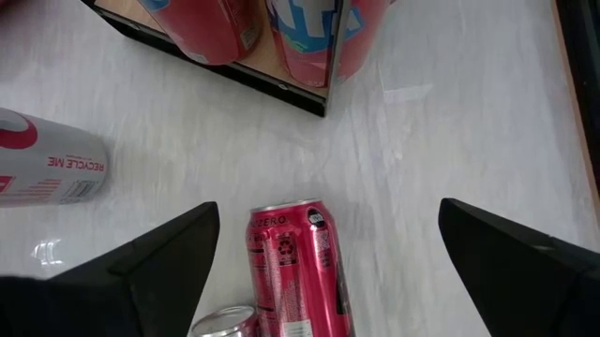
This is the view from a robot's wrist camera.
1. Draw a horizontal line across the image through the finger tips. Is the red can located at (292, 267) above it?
Nope.
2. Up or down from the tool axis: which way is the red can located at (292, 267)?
Down.
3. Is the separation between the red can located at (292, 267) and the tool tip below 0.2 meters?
Yep.
